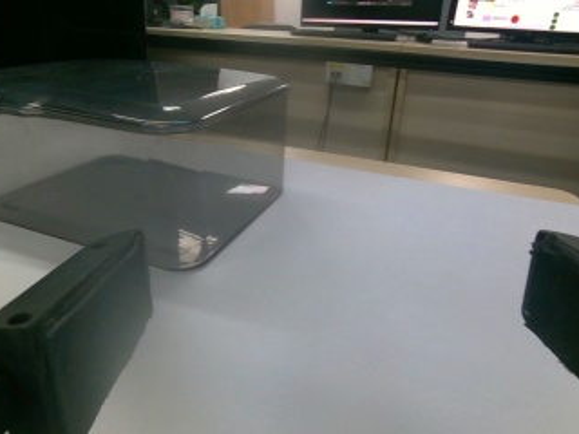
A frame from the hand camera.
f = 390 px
Seen from the camera, the point at column 167, row 44 lies at a depth of 1.529 m.
distance from the point at column 574, row 132 to the point at column 201, row 277 is roughly 1.467 m
Between the point at column 67, row 127 and the point at column 563, row 378, the more distant from the lens is the point at column 67, row 127.
In this image, the depth of the point at column 201, row 277 is roughly 0.262 m.
The estimated distance from the point at column 205, row 263 to the point at column 565, row 396 is 0.219 m.
From the look of it, the point at column 574, row 132 is 1.277 m from the camera.
